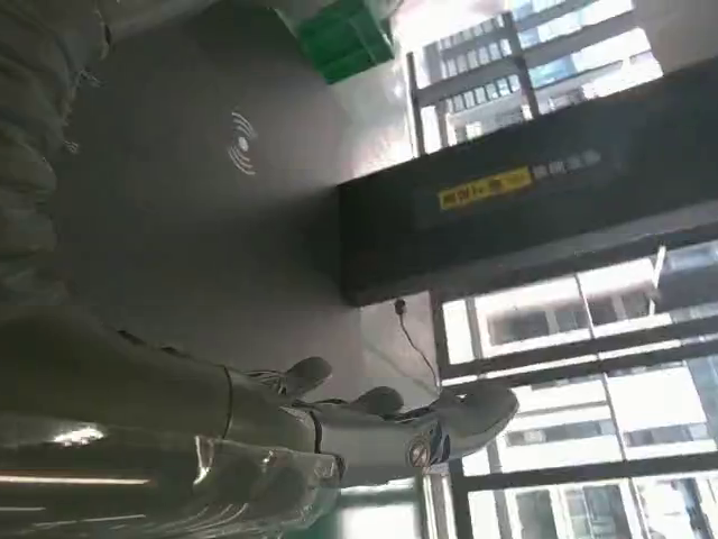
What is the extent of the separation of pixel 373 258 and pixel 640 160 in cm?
27.1

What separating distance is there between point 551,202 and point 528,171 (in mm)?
42

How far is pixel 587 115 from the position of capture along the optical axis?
0.462 meters

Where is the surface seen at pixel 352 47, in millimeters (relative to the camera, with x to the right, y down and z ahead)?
(-7, -294, 645)

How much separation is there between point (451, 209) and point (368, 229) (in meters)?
0.095

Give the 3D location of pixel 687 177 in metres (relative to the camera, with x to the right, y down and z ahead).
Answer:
(0.283, -0.079, 0.401)

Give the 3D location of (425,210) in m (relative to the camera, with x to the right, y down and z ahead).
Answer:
(0.071, -0.062, 0.508)

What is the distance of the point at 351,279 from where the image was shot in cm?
52.1

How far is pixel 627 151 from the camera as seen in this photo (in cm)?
43.2

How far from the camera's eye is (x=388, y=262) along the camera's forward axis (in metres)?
0.506

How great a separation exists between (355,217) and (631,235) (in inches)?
11.07

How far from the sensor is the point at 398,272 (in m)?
0.496

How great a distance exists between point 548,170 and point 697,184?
126 millimetres

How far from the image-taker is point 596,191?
0.432 m

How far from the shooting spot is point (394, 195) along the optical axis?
1.750 ft

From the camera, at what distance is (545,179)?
0.458 m

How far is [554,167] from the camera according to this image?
458 millimetres

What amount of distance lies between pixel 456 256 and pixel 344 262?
12.6 centimetres
